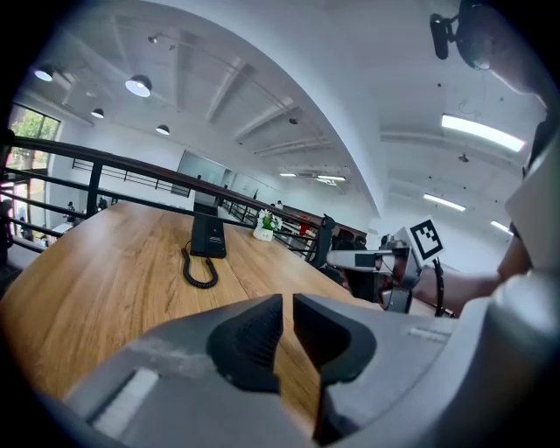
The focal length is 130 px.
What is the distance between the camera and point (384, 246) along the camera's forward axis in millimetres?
188

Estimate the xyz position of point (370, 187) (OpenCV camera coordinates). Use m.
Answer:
(1.875, -0.823, 2.480)

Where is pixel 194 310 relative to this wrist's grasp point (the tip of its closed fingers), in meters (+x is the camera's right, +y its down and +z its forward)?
(-0.178, 0.109, 0.091)

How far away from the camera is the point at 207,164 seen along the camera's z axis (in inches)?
204.22

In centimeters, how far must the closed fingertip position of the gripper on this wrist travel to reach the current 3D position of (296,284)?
38.7

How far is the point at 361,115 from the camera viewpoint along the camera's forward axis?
5.147 ft

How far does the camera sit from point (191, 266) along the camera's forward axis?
0.317 m

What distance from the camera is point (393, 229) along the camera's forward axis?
11.812 feet

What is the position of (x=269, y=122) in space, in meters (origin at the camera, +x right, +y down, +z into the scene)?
(-0.394, -2.954, 3.180)

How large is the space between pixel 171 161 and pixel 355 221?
293.64 inches

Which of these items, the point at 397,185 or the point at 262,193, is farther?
the point at 262,193

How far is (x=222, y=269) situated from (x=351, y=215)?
5147 mm

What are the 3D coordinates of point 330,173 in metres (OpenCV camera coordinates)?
(1.715, -1.900, 4.464)

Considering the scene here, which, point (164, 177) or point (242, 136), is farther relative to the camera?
point (242, 136)

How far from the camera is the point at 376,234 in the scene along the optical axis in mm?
3995

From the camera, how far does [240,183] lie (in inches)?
230.98

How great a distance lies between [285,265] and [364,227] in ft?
15.361

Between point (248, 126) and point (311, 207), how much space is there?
3.979 m

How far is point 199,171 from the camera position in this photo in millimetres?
5031

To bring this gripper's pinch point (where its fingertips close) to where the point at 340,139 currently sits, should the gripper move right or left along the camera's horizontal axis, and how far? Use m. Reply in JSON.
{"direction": "right", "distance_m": 0.725}

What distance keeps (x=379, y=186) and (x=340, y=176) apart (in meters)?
1.587

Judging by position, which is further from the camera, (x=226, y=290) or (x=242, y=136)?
(x=242, y=136)

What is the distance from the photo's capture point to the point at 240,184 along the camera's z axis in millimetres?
5860

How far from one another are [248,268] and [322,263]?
1.295 meters

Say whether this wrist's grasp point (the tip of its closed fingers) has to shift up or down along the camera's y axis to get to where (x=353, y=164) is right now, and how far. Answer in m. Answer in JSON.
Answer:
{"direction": "up", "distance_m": 1.035}

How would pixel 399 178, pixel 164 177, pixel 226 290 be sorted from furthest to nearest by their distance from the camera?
1. pixel 399 178
2. pixel 164 177
3. pixel 226 290

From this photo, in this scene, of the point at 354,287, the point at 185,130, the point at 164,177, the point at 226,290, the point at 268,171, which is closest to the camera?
the point at 354,287
